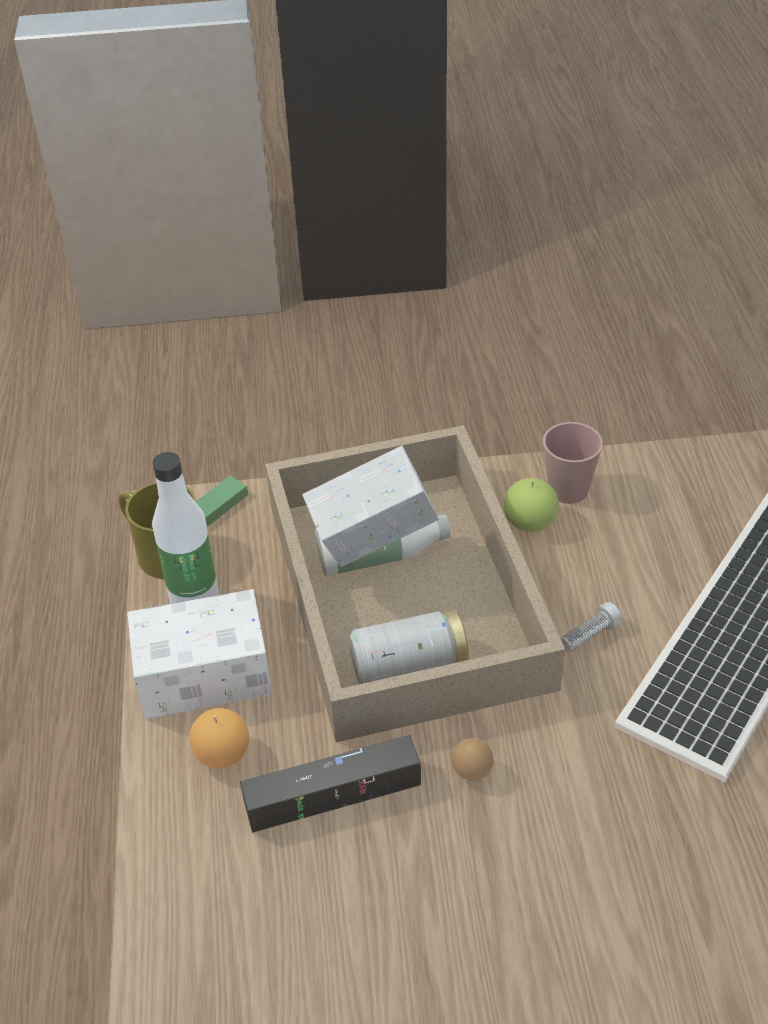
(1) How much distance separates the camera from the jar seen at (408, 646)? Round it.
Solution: 1.4 m.
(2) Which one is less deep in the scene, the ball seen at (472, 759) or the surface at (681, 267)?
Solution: The ball seen at (472, 759).
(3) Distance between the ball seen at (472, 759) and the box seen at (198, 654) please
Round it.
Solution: 0.3 m.
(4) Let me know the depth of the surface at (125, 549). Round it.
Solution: 2.5 m.
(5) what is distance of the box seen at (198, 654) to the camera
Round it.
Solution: 1.4 m.
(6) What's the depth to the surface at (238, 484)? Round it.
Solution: 1.7 m.
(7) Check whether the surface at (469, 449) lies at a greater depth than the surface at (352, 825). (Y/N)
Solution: Y.
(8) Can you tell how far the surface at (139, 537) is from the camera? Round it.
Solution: 1.6 m.
